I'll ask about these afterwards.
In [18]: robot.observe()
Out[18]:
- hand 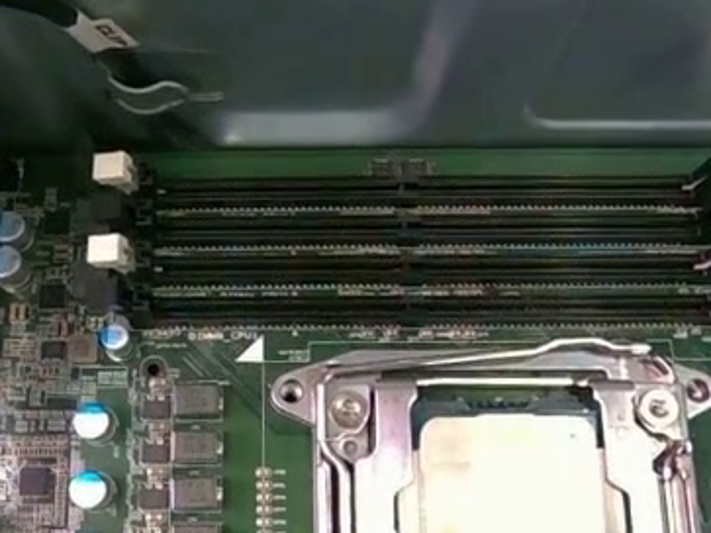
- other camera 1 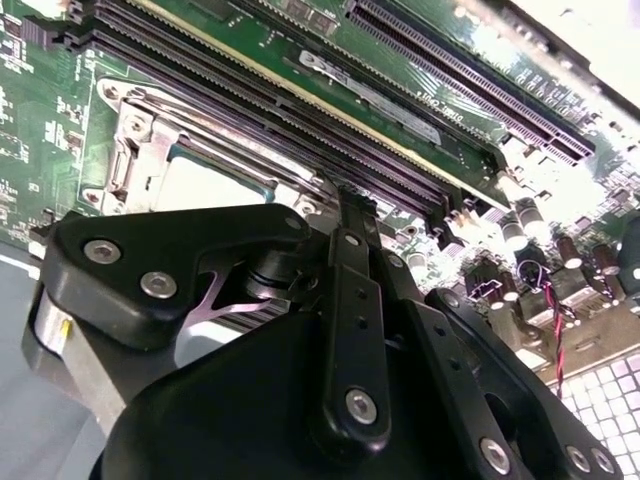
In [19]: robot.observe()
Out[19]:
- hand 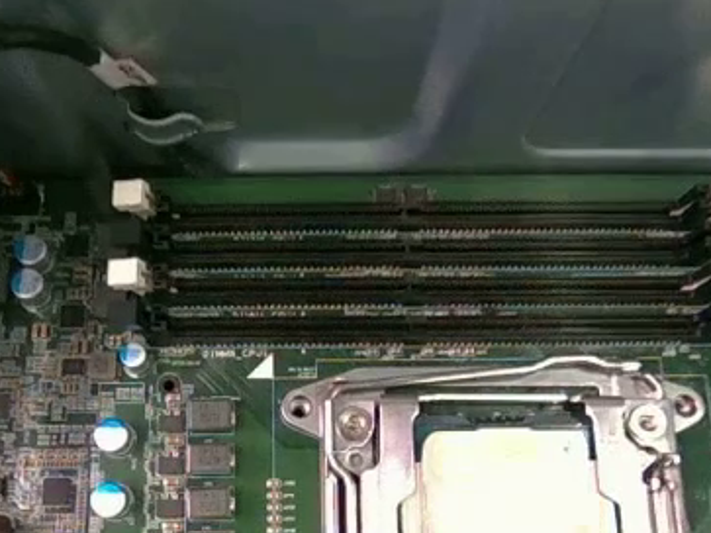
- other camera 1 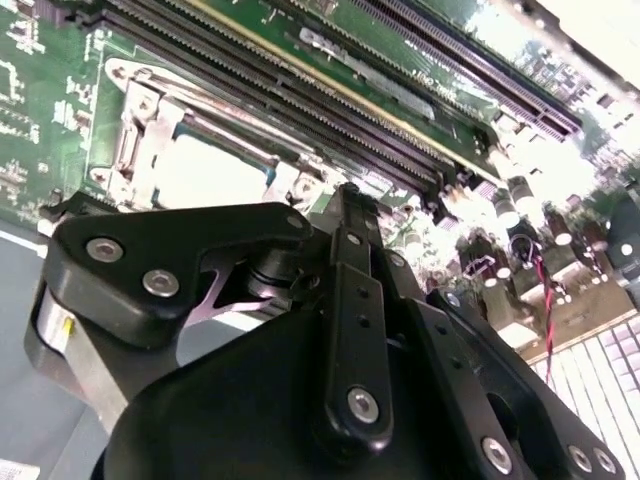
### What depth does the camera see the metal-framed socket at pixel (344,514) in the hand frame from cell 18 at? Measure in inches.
Approx. 6.5 in

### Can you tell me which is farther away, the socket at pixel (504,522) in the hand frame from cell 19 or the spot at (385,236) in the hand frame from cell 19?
The spot at (385,236) in the hand frame from cell 19

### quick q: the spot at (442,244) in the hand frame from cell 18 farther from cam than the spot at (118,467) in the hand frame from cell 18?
Yep

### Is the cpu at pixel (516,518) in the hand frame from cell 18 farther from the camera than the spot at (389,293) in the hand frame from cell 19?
Nope

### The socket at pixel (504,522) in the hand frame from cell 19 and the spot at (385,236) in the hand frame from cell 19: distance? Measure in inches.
Approx. 3.0 in

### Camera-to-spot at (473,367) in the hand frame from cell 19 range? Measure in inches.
Approx. 7.7 in

